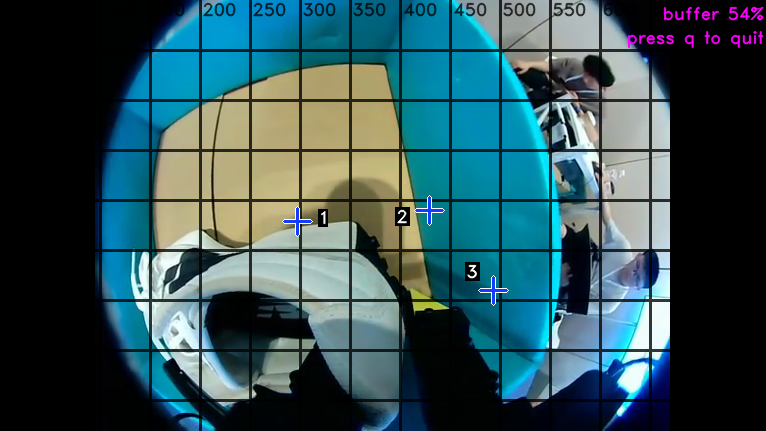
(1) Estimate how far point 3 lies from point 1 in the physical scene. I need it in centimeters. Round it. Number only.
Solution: 16
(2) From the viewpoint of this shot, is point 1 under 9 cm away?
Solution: no
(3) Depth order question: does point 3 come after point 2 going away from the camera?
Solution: no
